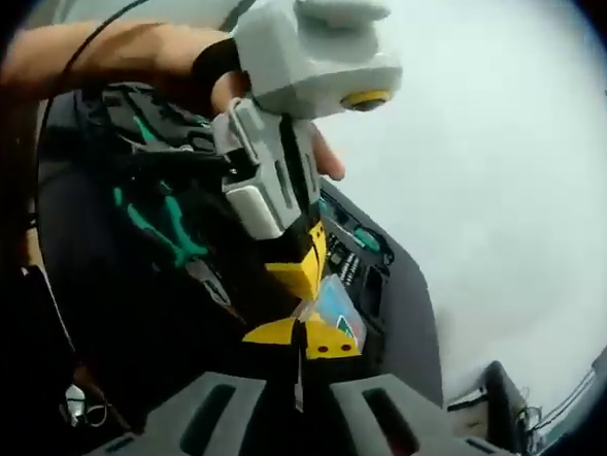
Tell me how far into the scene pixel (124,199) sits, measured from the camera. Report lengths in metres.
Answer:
0.124
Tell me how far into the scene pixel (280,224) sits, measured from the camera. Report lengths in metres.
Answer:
0.105
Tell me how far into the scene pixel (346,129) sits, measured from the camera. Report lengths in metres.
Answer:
0.629
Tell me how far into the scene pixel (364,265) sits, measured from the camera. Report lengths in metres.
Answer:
0.298
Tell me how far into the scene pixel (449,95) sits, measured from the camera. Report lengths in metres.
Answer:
0.465
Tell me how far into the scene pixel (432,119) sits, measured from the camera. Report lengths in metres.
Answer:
0.513
